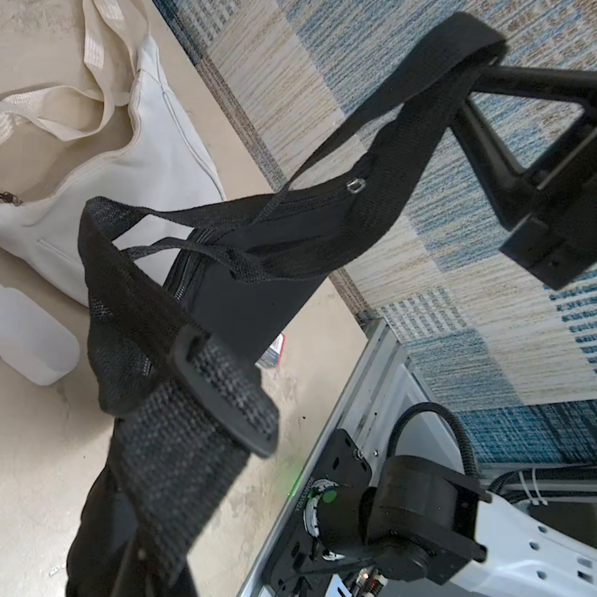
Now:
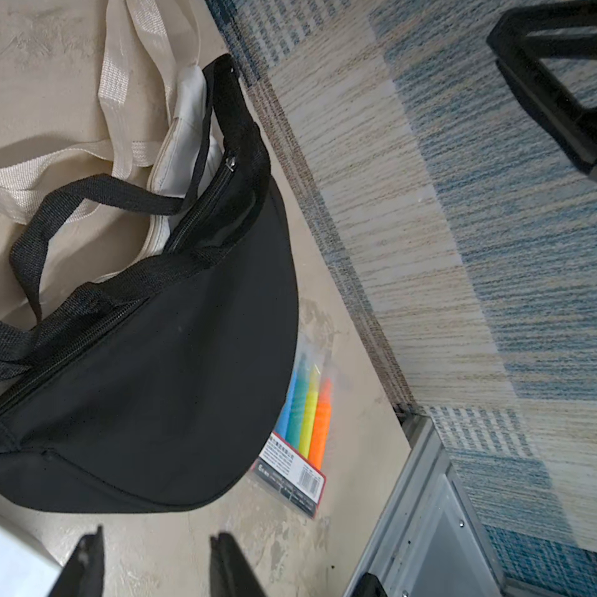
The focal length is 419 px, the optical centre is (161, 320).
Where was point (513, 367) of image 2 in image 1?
[431, 245]
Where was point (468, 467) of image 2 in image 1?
[423, 357]
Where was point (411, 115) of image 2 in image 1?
[314, 57]
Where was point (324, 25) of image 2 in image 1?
[241, 4]
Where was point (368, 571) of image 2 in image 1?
[338, 427]
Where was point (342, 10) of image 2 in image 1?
out of view
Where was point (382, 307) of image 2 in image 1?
hidden
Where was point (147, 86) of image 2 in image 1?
[110, 50]
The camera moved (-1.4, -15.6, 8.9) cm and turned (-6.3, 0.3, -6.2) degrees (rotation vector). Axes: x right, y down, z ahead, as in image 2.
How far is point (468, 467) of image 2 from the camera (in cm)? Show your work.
In image 1: (423, 357)
Lens distortion: small, but non-square pixels can throw off triangulation
Depth by eye ~ 54.8 cm
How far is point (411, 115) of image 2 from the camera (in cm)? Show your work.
In image 1: (314, 57)
Lens distortion: small, but non-square pixels can throw off triangulation
Depth by eye ~ 39.9 cm
